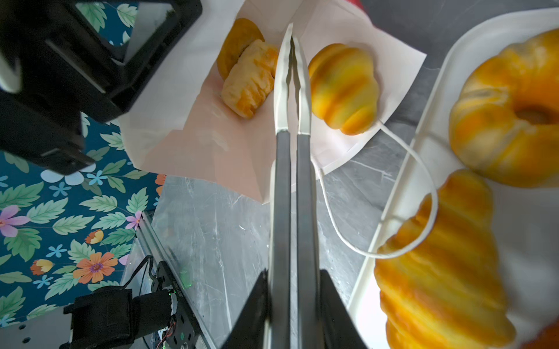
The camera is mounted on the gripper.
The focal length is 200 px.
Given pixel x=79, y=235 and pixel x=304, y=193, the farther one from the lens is pixel x=79, y=235.
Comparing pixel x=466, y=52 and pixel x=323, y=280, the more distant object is pixel x=466, y=52.
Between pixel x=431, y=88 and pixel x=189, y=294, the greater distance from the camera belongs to pixel x=189, y=294.
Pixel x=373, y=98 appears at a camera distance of 7.1 in.
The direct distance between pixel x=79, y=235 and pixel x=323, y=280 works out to 28.8 in.
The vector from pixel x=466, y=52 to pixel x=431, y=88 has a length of 1.4 in.
